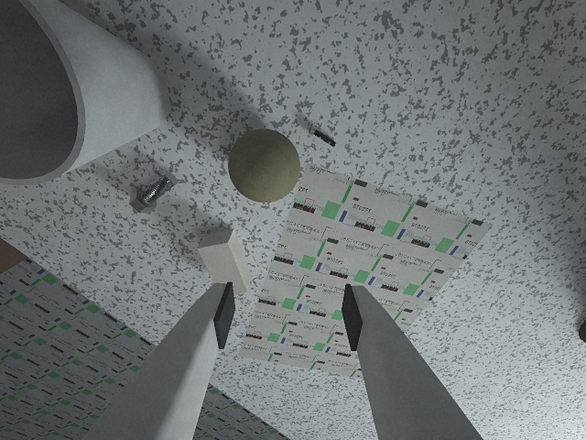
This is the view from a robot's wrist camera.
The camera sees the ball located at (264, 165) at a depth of 15 centimeters.
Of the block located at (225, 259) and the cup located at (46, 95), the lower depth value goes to the cup.
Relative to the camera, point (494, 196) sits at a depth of 23 centimeters.
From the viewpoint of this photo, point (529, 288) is 28 centimeters away.
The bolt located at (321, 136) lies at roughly 19 centimeters from the camera.
